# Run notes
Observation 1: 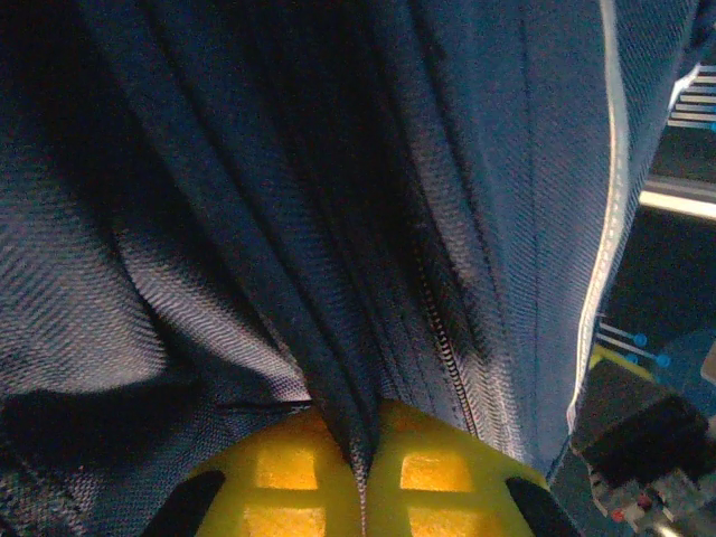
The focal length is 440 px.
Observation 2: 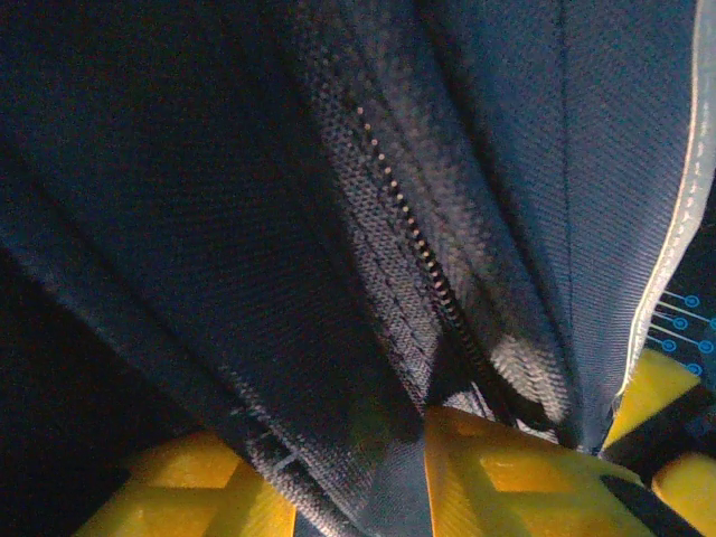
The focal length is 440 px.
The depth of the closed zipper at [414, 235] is 6.5 centimeters.
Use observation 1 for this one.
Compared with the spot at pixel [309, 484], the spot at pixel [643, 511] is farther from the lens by 15.0 centimeters.
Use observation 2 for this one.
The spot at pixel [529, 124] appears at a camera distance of 6.8 centimeters.
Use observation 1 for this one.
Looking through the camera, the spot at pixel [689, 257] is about 71.2 centimeters away.
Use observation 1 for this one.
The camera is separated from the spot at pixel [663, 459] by 21.9 centimeters.
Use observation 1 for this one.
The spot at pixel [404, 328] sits 8.6 centimeters from the camera.
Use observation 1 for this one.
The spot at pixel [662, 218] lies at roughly 75.2 centimeters from the camera.
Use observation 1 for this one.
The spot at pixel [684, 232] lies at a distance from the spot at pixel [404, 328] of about 84.4 centimeters.
